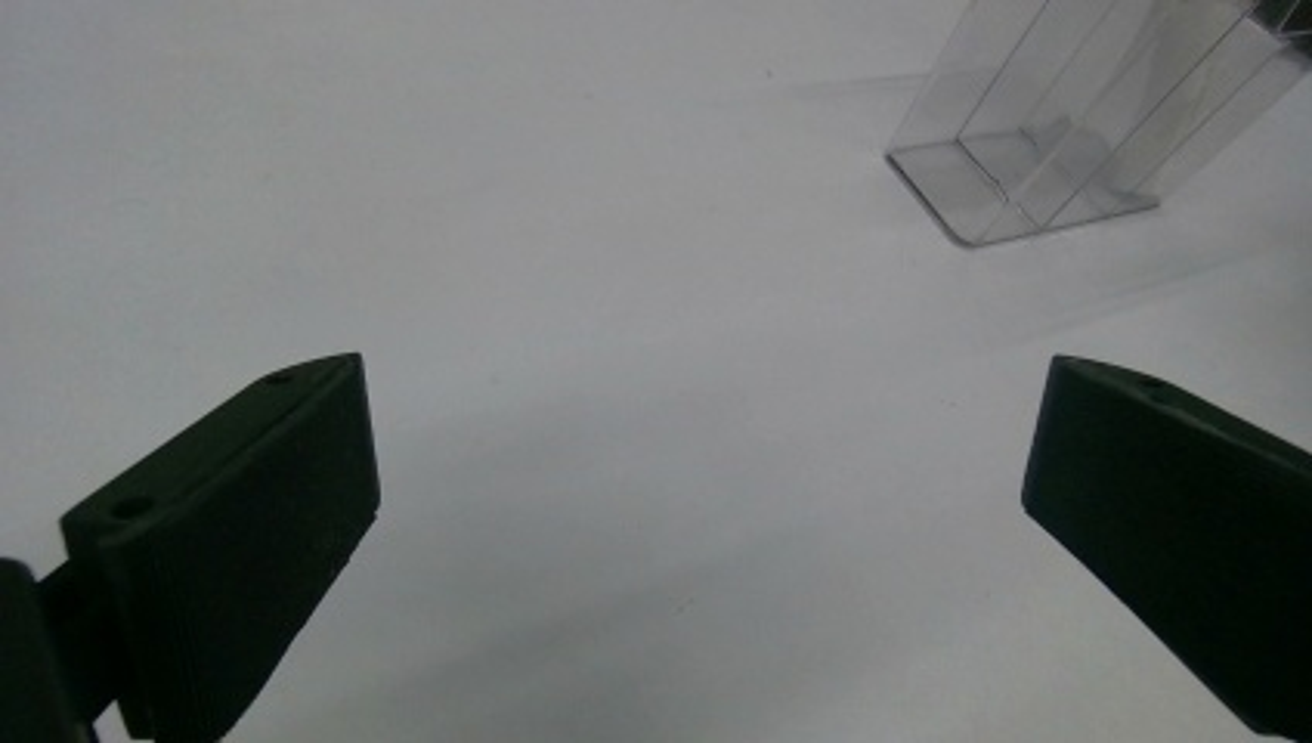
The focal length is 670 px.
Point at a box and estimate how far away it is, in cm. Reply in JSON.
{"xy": [1084, 125], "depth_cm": 22.3}
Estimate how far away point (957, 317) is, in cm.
23.9
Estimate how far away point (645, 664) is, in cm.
15.2
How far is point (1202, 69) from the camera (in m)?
0.223
